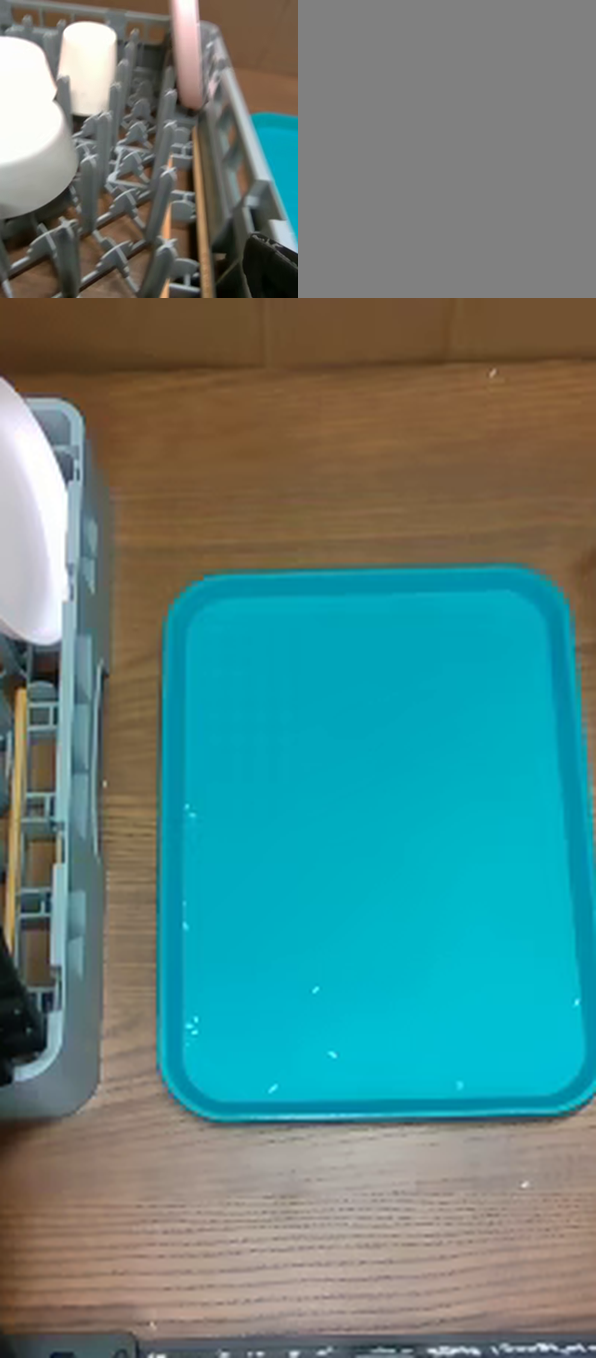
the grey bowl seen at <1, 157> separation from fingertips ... 10.7 centimetres.
